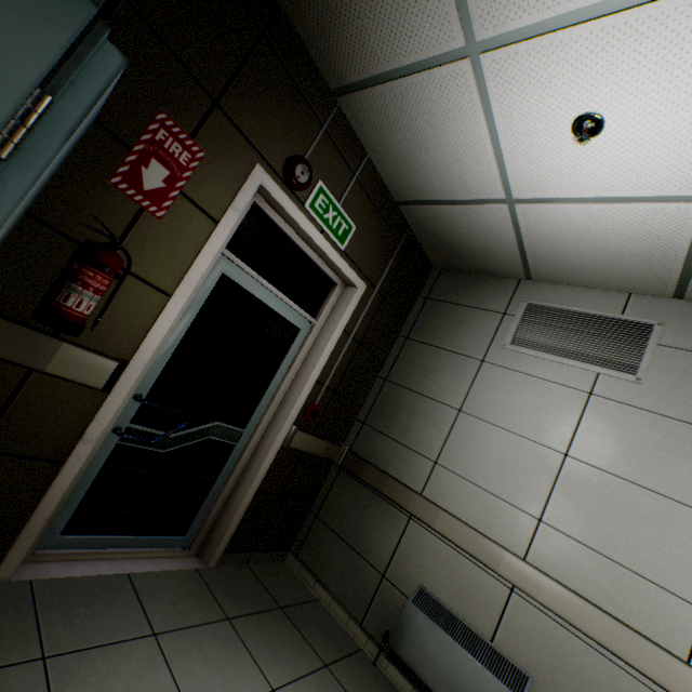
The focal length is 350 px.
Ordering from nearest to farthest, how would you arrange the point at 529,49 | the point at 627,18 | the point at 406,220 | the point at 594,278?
1. the point at 627,18
2. the point at 529,49
3. the point at 594,278
4. the point at 406,220

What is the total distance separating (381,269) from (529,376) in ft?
5.06

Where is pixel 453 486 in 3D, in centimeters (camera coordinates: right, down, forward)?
(86, 112, 276)

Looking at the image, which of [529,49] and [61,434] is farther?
[61,434]

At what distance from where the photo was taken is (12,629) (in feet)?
4.93

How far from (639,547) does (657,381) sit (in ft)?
3.51

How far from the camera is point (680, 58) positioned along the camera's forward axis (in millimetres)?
1340

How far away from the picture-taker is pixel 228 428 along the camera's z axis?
2.61 metres

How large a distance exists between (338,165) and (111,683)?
3112 millimetres

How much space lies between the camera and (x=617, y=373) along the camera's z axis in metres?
2.47

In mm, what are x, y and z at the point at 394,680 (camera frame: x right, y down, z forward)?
(336, 2335, 2414)

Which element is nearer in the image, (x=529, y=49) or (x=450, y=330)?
(x=529, y=49)

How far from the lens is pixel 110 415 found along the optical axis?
1.84 metres

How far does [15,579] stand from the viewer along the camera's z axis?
173cm

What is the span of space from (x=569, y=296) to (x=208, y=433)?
3.07 metres

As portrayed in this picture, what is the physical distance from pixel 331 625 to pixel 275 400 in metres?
1.78

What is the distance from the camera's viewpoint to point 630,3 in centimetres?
128

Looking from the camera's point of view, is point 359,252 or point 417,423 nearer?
point 359,252

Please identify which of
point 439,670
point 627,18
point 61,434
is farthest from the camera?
point 439,670

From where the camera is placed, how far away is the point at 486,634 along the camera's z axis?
7.46 feet

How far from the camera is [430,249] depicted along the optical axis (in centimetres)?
345

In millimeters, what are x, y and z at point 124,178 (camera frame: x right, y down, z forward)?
(-1047, -791, 1638)

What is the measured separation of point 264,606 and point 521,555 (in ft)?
6.05
